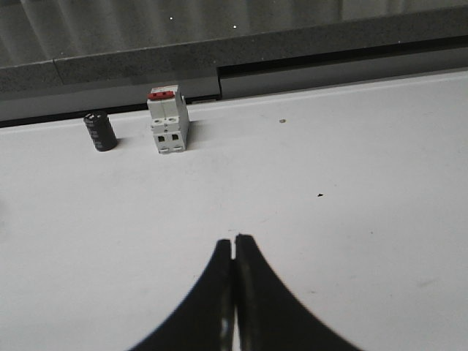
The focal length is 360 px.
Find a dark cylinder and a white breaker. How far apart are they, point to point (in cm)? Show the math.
Dark cylinder: at (96, 121), depth ~ 46.3 cm
White breaker: at (166, 102), depth ~ 43.9 cm
Gap across the image ~ 9.5 cm
Depth gap = 46.3 - 43.9 = 2.4 cm
Distance = sqrt(gap across the image**2 + depth gap**2) = sqrt(9.5**2 + 2.4**2) = 9.8 cm
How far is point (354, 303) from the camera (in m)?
0.26
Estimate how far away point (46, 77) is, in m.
0.53
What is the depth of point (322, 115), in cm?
48.9
